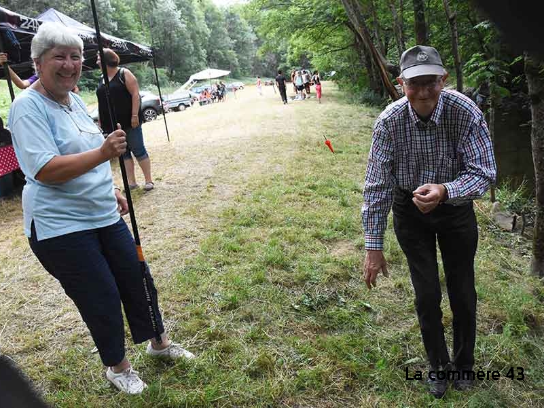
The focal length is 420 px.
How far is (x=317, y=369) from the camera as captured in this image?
275 cm

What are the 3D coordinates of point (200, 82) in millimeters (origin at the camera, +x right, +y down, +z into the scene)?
(-7832, -13337, 45933)

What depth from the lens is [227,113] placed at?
17.4m

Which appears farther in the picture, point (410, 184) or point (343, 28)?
point (343, 28)

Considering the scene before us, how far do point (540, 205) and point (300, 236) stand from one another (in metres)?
2.31

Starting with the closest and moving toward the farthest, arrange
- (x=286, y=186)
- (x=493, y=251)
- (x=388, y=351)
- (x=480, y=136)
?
(x=480, y=136) → (x=388, y=351) → (x=493, y=251) → (x=286, y=186)

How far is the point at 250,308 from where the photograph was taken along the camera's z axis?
3.47 meters

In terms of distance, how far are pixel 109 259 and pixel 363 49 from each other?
18.7 m

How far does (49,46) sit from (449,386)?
2987 mm

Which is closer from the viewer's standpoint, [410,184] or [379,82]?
[410,184]

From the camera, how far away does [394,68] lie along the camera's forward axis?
233 inches

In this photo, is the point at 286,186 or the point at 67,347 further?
the point at 286,186

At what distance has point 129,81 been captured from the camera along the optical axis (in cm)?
581

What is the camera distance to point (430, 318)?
8.37 feet

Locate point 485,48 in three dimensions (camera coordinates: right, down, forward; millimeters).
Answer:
(3294, -2403, 6566)

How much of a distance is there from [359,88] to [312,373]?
21453 mm

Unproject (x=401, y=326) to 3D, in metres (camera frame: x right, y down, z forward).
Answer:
(1.00, 0.95, 3.27)

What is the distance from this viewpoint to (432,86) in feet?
7.35

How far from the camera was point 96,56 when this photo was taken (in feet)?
31.4

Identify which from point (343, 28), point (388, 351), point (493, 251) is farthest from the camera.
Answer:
point (343, 28)

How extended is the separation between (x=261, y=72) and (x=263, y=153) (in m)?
73.7

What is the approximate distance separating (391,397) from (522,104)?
15529 mm

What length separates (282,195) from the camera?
6075 millimetres
